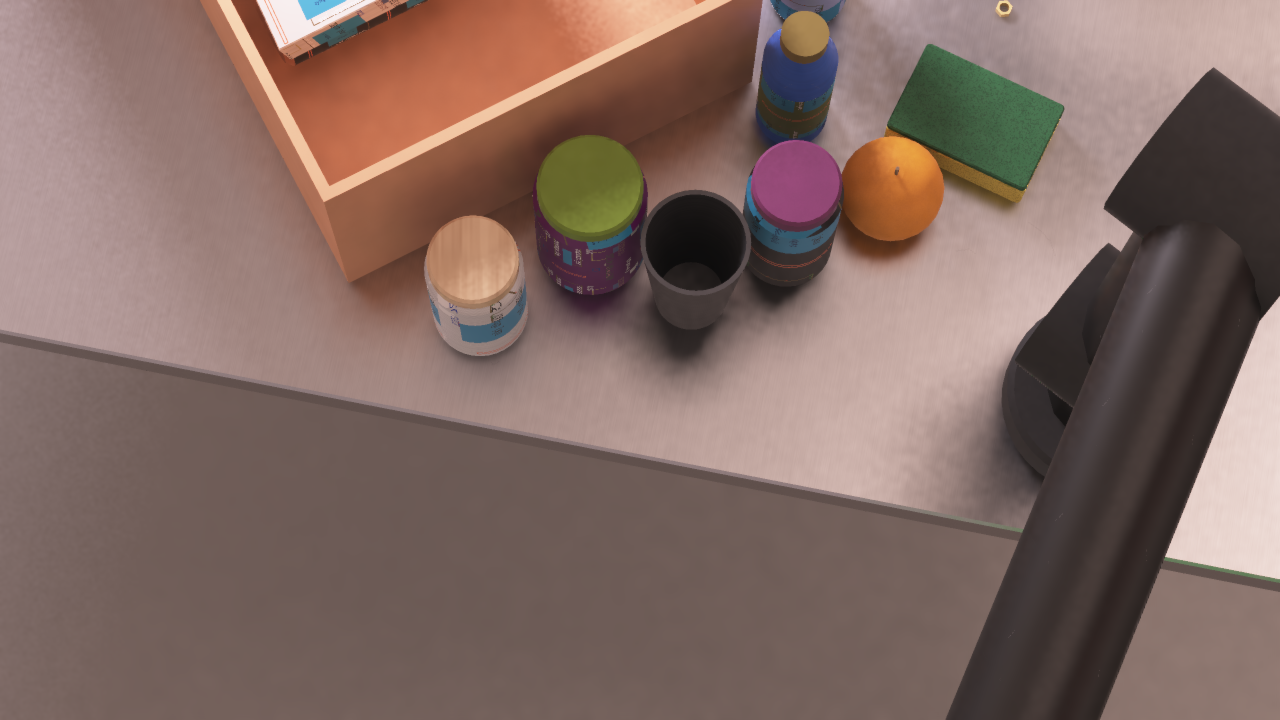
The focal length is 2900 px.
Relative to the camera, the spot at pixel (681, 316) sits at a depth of 6.1 feet.
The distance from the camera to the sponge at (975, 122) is 6.2 feet.
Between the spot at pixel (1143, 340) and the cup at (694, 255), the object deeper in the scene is the cup at (694, 255).
